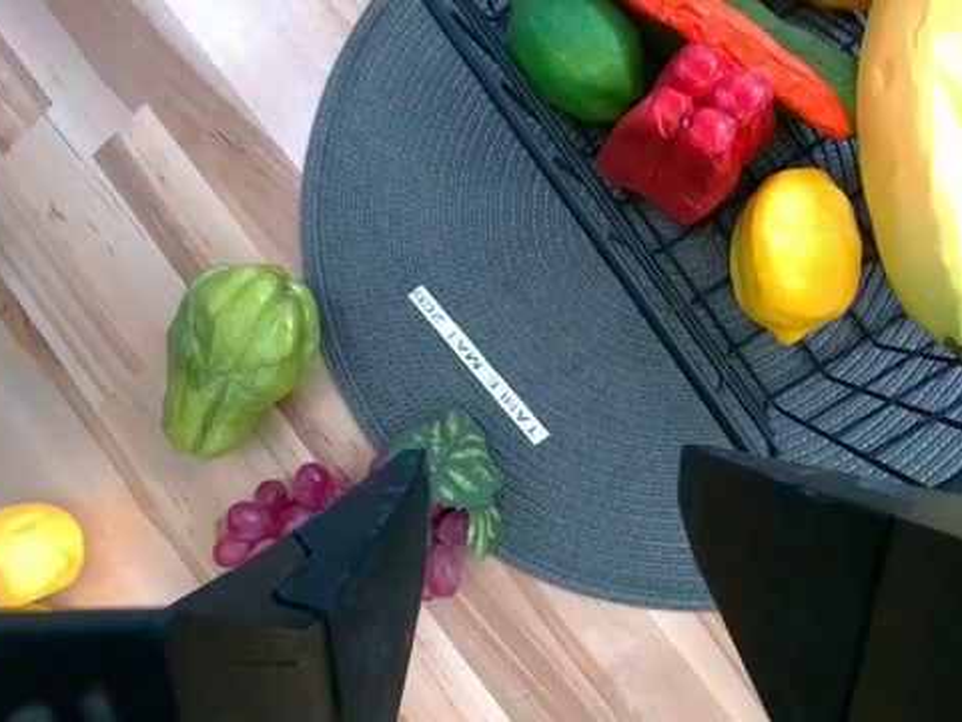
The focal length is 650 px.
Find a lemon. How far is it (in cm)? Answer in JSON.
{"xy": [798, 249], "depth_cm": 25.5}
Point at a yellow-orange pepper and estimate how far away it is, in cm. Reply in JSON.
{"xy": [19, 544], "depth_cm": 32.3}
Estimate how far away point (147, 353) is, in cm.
35.6
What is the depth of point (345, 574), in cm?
6.4
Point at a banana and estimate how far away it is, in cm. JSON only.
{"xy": [922, 163], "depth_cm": 22.8}
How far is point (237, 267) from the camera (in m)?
0.296
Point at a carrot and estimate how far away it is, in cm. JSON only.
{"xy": [808, 93], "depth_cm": 25.2}
